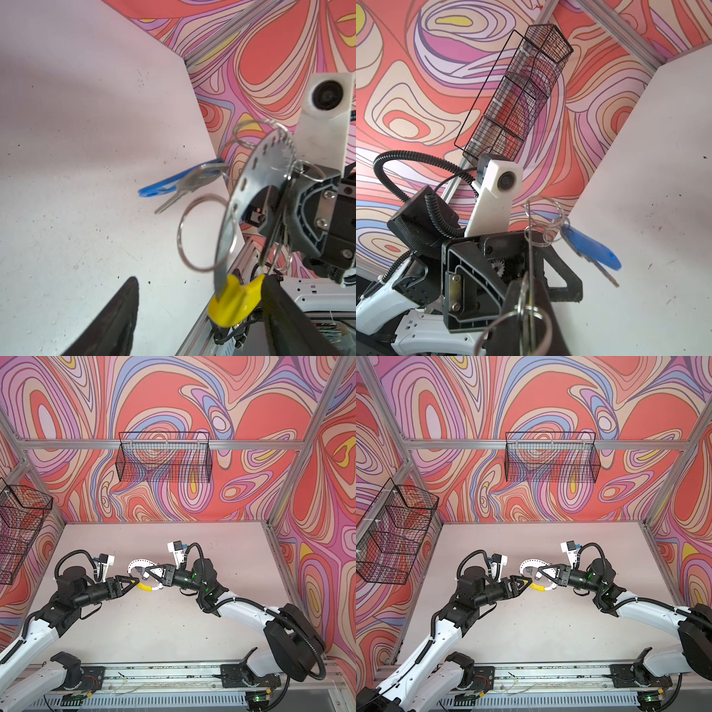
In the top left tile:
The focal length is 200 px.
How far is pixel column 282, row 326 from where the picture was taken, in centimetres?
6.9 centimetres.
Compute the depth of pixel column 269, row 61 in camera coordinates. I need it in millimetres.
Its depth is about 670 millimetres.
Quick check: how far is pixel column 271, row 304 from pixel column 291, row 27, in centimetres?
Approximately 82.7 centimetres.
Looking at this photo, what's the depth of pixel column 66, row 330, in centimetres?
Roughly 25.0 centimetres from the viewpoint.
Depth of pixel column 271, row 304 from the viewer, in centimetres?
About 7.9 centimetres from the camera.
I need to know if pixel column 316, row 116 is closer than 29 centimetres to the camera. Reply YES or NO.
YES.
